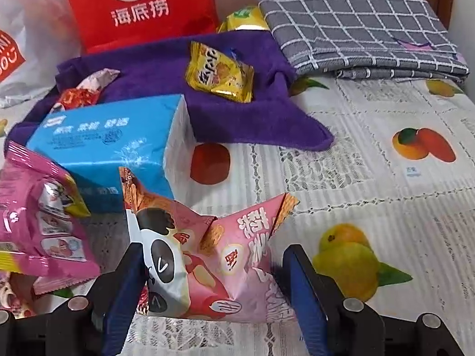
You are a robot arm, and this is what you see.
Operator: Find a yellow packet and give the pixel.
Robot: x=220, y=73
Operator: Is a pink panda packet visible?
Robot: yes
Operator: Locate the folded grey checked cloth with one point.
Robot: x=357, y=23
